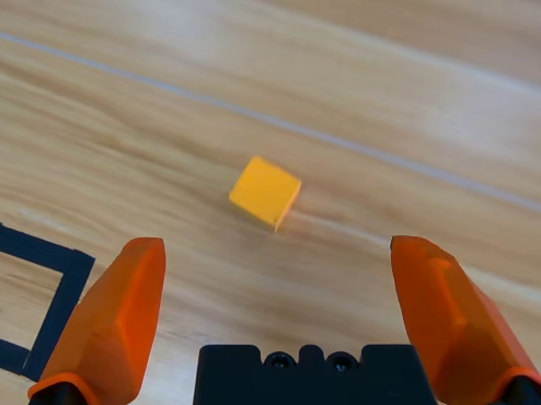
breadth of the yellow cube located at [265, 192]: 4.2cm.
depth to the yellow cube located at [265, 192]: 30.5cm.
